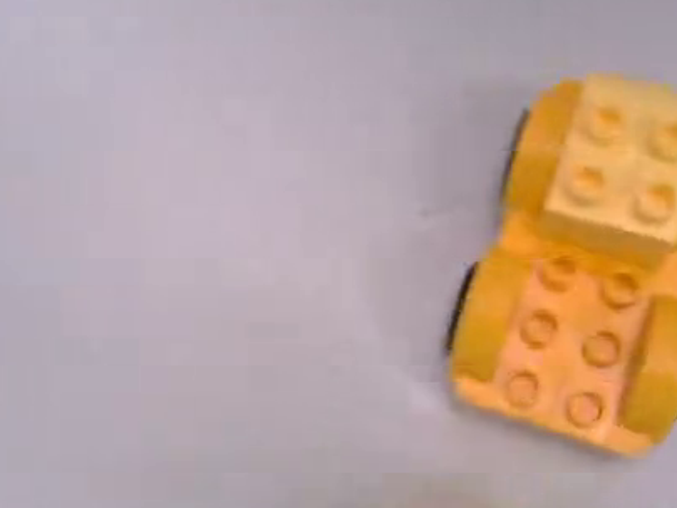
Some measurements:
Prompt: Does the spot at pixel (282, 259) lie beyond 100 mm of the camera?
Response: Yes.

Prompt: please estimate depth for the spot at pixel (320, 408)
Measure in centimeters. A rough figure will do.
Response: 19 cm.

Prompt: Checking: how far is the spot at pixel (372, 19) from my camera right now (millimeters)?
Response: 228 mm.

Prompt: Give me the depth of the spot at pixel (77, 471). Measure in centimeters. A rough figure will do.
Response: 20 cm.

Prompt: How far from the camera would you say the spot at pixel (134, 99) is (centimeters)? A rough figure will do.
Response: 24 cm.

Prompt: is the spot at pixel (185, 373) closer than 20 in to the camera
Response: Yes.

